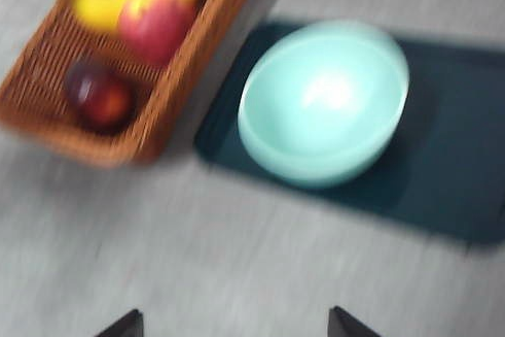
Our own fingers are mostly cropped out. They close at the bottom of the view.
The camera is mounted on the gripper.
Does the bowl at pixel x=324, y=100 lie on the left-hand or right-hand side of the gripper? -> From what I can see, right.
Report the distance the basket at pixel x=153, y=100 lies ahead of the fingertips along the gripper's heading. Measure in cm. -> 29 cm or so.
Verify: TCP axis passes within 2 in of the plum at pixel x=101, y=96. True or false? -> false
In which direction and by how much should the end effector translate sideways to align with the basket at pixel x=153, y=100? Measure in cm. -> 7 cm left or so.
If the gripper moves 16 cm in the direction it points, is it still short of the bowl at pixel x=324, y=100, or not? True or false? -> true
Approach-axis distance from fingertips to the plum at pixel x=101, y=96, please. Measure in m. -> Approximately 0.33 m.
